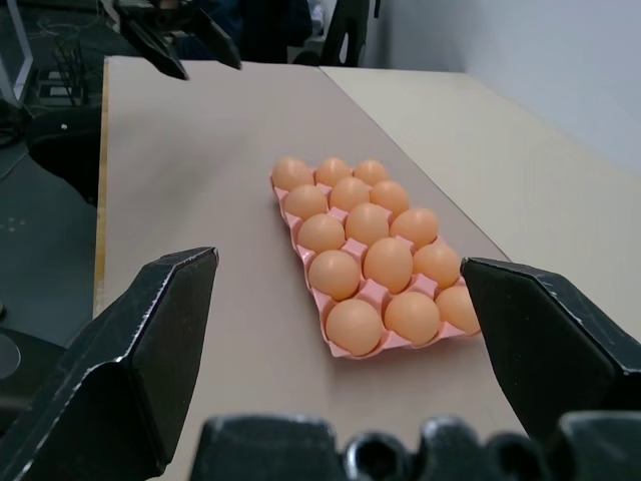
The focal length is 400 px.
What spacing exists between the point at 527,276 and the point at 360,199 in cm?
30.6

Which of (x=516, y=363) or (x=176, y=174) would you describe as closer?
(x=516, y=363)

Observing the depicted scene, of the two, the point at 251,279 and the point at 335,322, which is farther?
the point at 251,279

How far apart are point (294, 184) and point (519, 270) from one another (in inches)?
13.30

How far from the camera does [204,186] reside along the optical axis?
428mm

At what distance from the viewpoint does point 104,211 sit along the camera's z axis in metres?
0.37

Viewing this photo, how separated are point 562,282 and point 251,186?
0.39 m

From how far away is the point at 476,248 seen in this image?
16.00 inches

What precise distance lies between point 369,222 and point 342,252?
4.6 cm

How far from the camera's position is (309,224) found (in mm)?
333

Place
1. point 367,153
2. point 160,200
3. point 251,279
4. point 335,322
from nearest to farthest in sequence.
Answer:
point 335,322 < point 251,279 < point 160,200 < point 367,153

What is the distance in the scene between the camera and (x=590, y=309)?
0.219 feet

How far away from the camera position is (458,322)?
0.943 ft

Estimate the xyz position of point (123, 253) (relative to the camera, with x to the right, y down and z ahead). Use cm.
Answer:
(-16.4, 1.1, 33.4)

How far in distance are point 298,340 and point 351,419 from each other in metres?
0.07

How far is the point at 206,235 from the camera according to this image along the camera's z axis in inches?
14.41

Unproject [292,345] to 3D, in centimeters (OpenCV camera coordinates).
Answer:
(-1.7, 7.5, 28.3)

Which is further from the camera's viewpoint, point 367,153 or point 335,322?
point 367,153

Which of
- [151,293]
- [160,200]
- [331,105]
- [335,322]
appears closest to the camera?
[151,293]

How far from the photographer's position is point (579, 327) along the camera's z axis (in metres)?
0.06

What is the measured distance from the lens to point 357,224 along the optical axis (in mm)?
342

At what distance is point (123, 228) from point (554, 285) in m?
0.36

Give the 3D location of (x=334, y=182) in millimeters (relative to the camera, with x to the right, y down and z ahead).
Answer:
(18, -59, 406)
